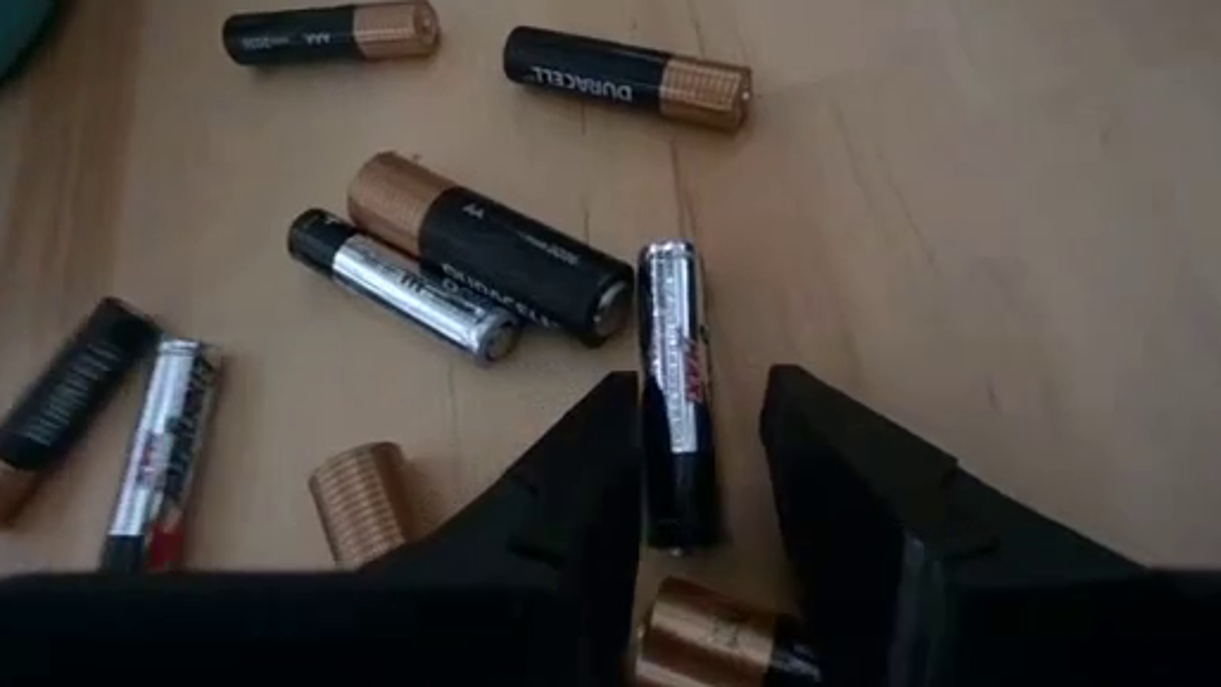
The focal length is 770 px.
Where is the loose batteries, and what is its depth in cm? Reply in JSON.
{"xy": [431, 267], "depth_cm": 12.1}
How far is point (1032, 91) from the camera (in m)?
0.118
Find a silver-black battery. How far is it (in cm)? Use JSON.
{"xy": [671, 374], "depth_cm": 10.4}
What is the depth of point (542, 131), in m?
0.135
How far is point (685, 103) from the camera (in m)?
0.123
